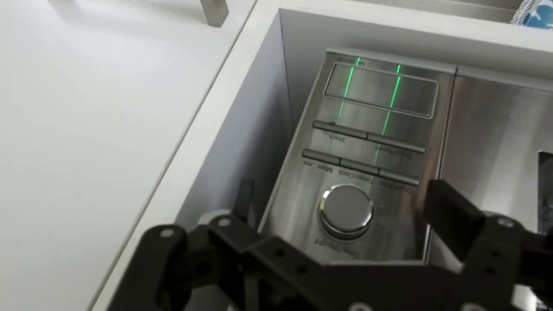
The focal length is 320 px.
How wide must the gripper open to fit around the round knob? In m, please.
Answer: 0.027 meters, roughly.
